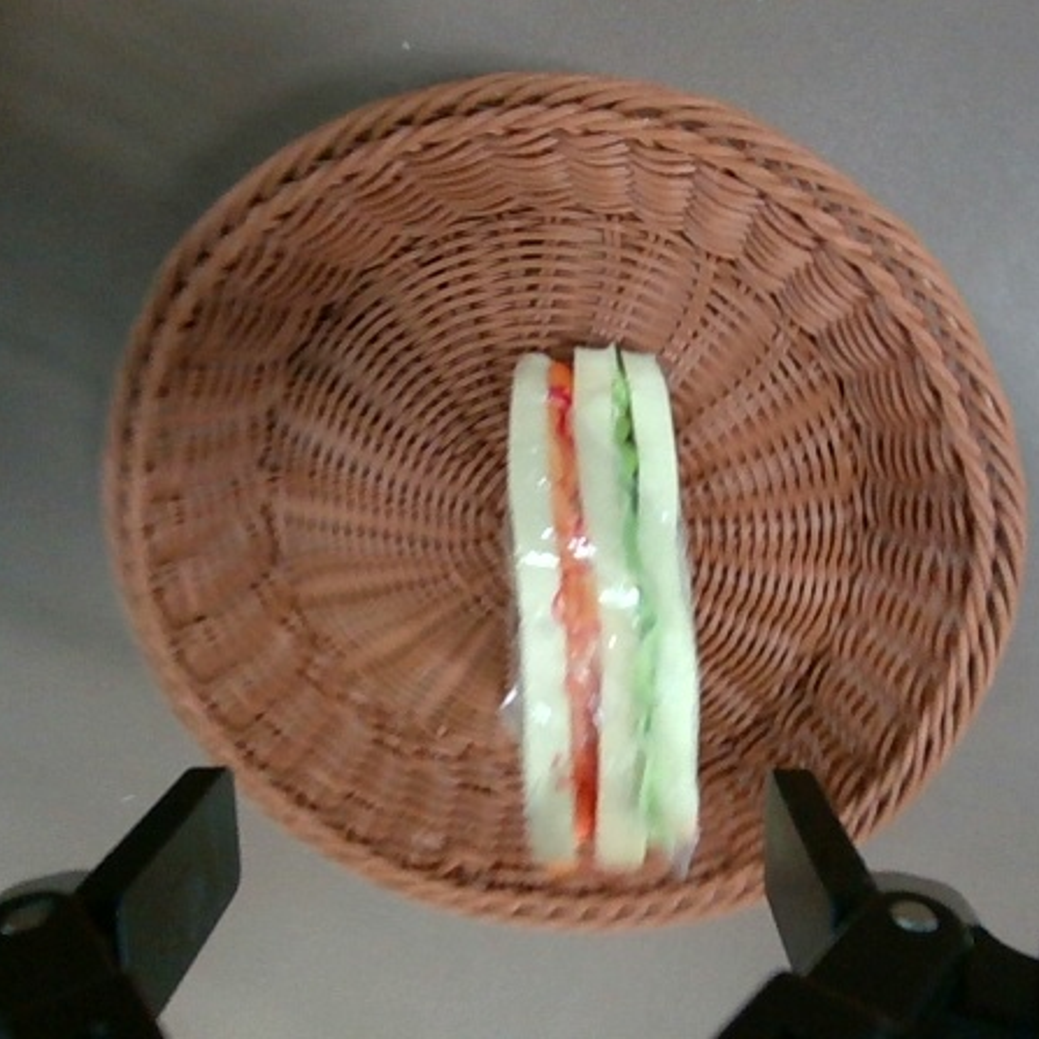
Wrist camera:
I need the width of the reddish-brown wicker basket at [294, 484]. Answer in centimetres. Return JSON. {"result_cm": 28.9}
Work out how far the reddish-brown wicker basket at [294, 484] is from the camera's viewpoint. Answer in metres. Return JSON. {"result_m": 0.333}
